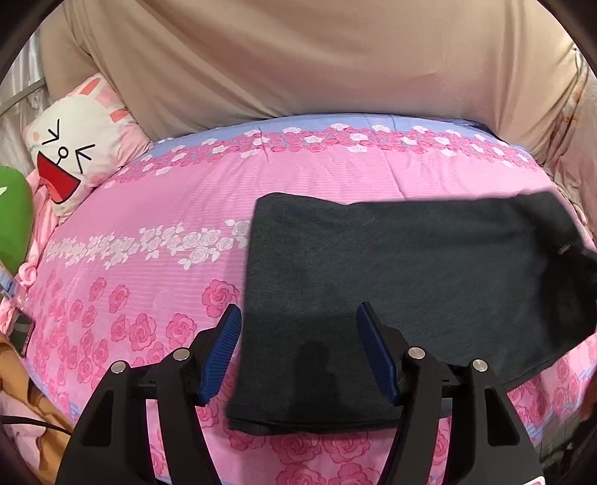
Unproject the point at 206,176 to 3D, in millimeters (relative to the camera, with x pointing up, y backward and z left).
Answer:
(123, -349, 154)

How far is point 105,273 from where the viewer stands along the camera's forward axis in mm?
229

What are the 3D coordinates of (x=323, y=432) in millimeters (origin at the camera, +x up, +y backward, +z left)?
(-120, -117, -16)

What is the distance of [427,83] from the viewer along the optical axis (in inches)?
13.93

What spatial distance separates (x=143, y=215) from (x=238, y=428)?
32.7 centimetres

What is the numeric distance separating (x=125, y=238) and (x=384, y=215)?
0.346 m

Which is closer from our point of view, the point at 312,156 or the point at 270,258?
the point at 270,258

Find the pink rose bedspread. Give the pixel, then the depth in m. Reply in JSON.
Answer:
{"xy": [149, 231], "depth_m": 0.272}

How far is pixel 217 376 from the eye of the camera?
3.00 inches

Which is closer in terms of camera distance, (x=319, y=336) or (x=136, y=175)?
(x=319, y=336)

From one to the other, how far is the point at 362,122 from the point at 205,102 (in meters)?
0.382

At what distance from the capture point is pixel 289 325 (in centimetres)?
16.0

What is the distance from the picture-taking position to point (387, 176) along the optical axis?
1.005 feet

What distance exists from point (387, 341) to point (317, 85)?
508 millimetres

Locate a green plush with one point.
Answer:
(13,220)

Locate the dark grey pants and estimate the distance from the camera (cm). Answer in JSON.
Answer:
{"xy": [392, 291], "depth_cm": 17.1}

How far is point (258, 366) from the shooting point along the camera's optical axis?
0.142 m

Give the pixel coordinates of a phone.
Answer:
(22,336)

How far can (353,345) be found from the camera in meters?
0.146

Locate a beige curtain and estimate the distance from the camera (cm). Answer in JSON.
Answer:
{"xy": [299, 56], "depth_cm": 33.6}

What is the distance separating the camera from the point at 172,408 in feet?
0.153

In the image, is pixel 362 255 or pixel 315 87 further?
pixel 315 87
